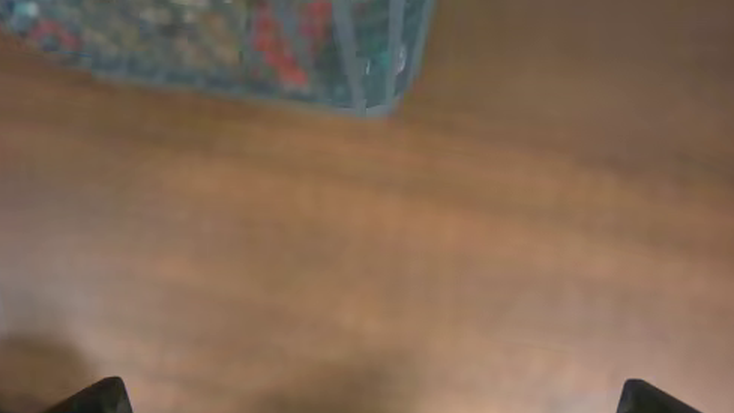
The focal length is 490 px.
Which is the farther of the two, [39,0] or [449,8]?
[449,8]

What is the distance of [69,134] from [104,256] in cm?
13.2

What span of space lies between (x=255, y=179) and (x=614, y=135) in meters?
0.330

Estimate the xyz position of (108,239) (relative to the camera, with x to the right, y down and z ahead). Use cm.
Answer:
(-23.8, 3.1, 45.1)

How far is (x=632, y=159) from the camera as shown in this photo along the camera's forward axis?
431 millimetres

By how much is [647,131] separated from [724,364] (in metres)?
0.206

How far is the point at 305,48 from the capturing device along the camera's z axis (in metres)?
0.336

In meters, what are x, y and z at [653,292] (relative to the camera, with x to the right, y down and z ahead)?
(0.240, 0.072, 0.399)

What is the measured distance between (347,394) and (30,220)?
1.116ft

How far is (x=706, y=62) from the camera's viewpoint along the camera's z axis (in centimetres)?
45.0

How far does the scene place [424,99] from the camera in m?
0.462

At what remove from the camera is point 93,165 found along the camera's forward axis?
1.551 feet

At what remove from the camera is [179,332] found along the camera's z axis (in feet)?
1.385

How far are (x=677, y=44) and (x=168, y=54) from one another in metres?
0.457

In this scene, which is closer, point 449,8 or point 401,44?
point 401,44

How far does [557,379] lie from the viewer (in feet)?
1.268

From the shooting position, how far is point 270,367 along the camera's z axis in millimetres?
408

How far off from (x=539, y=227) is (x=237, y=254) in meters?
0.267

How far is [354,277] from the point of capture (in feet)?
1.387

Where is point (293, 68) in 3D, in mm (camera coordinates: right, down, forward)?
(-55, -104, 371)
